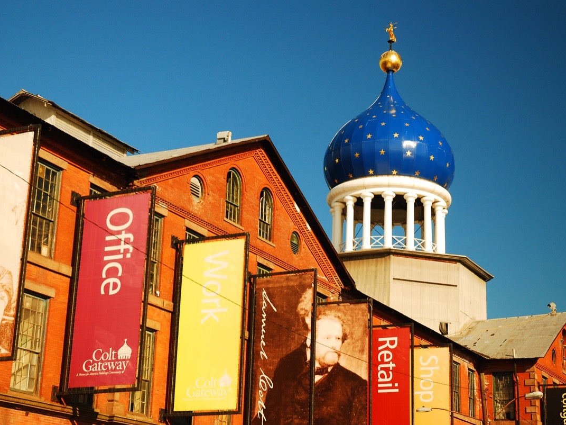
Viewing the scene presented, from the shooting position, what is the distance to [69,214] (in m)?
25.7

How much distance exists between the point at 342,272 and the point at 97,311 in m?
15.7

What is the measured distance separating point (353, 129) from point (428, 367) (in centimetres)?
2286

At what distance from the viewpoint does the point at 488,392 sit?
51890 mm

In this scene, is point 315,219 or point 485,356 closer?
point 315,219

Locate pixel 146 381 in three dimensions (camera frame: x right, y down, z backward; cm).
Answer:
(-382, 472, -2723)

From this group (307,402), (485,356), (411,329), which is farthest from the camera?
(485,356)

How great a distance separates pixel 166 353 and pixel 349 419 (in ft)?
21.6

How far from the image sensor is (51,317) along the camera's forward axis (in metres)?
24.4

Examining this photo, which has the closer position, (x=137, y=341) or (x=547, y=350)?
(x=137, y=341)

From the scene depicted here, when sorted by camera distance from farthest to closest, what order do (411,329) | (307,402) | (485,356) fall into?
1. (485,356)
2. (411,329)
3. (307,402)

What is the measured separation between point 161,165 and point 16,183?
28.8ft

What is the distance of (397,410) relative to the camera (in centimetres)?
3478

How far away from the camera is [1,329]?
764 inches

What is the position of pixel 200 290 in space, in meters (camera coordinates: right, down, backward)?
(-2.31, 2.19, -27.19)

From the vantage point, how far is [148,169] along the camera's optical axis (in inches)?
1123

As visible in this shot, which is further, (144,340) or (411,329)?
(411,329)

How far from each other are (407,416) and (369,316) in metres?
4.67

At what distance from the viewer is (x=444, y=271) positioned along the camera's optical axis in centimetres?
5737

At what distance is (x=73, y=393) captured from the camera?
23522 mm

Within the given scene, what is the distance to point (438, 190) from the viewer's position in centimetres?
5753

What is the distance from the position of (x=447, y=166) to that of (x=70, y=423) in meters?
38.0

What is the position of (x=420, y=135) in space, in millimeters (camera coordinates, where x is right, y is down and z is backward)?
(8159, -4582, -57629)
